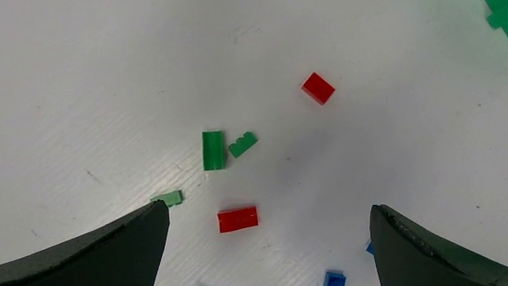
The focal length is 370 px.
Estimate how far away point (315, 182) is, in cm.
31.6
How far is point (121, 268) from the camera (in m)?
0.108
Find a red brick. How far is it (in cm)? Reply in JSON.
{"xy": [237, 218], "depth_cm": 29.8}
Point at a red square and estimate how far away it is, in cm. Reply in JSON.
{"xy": [316, 88], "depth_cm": 30.7}
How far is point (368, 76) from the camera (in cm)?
32.2
